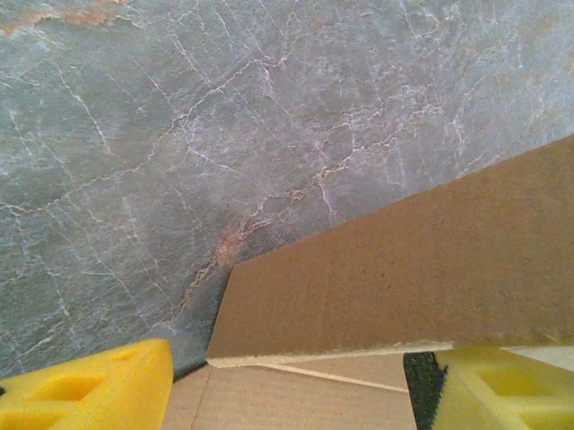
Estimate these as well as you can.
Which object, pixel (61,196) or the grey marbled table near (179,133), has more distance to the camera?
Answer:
the grey marbled table near (179,133)
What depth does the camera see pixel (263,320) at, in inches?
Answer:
4.6 inches
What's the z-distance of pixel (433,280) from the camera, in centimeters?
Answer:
7.4 centimeters
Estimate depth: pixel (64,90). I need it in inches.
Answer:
4.6 inches
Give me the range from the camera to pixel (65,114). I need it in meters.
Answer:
0.117 meters
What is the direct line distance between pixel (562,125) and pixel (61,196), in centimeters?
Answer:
50.7 centimeters
